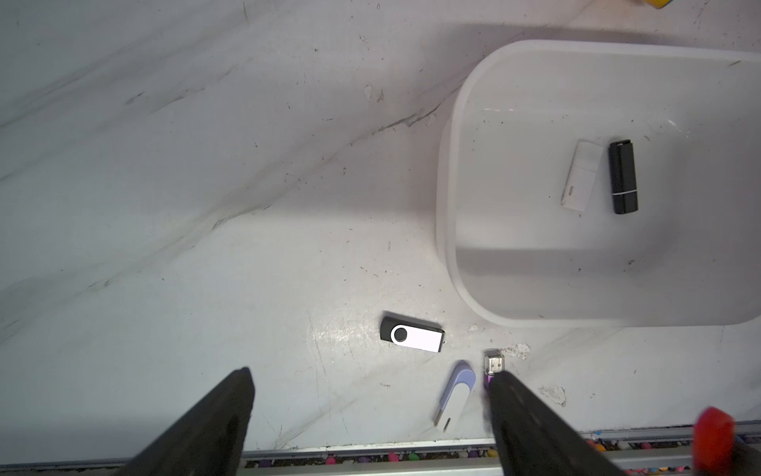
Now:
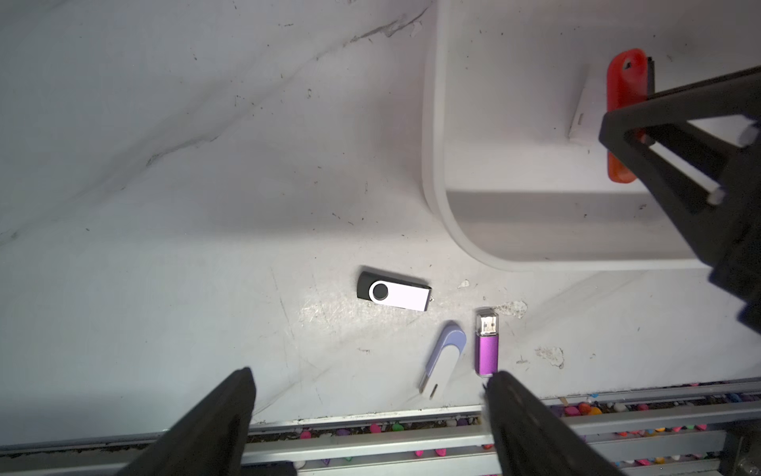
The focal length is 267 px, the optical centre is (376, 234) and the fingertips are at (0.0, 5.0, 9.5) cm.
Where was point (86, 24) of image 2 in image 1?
[177, 122]
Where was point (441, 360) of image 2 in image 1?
[453, 396]
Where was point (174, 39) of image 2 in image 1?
[241, 132]
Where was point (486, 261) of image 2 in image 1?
[488, 318]
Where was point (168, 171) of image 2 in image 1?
[229, 233]
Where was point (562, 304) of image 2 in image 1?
[562, 347]
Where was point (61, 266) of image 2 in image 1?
[139, 308]
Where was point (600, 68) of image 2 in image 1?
[586, 150]
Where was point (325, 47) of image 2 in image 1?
[358, 135]
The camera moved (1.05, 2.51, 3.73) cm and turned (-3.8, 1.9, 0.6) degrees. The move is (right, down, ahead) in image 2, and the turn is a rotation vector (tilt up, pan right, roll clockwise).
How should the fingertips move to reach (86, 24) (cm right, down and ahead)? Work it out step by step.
Same point in image 1: (177, 122)
Lens distortion: small
Corrected for the turn = (177, 122) rotated by (3.8, -1.9, -0.6) degrees = (155, 100)
Shift in y = 100 - 24 = 76 px
Pixels from centre = 100 - 234 = -134 px
Depth = (focal length · move down - pixels from centre · move ahead) / shift = (267 · 2.51 - (-134) · 3.73) / 76 = (670.17 - (-499.82)) / 76 = 1169.99 / 76 = 15.4 cm
Right of the camera ≈ -16.8 cm
Down from the camera ≈ -11.4 cm
From the fingertips = (right, down, depth) - fingertips = (-16.8, -11.4, 15.4) - (0.0, 5.0, 9.5) = (-16.8, -16.4, 5.9) cm
Between the fingers? no
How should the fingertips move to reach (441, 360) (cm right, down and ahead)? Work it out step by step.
Same point in image 1: (453, 396)
Lens distortion: small, but non-square pixels can throw off triangulation
Depth by eye ≈ 21.1 cm
Right of the camera ≈ 5.2 cm
Down from the camera ≈ 9.3 cm
From the fingertips = (right, down, depth) - fingertips = (5.2, 9.3, 21.1) - (0.0, 5.0, 9.5) = (5.2, 4.3, 11.6) cm
Between the fingers? no
